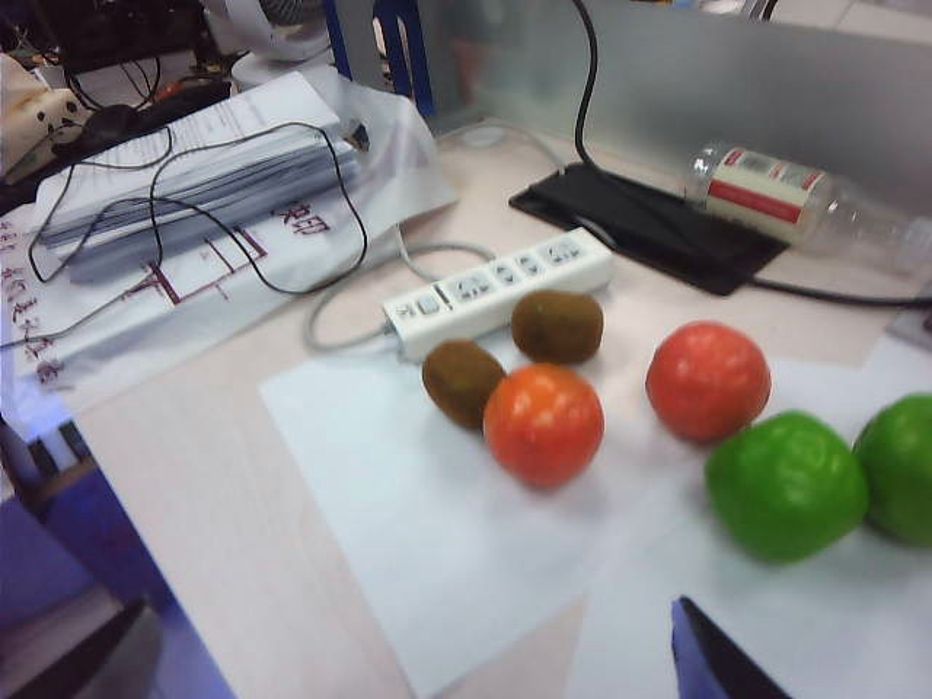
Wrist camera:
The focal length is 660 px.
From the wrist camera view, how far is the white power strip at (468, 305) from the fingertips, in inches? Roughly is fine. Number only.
18
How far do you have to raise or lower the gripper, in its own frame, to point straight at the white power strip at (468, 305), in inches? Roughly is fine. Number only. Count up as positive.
-7
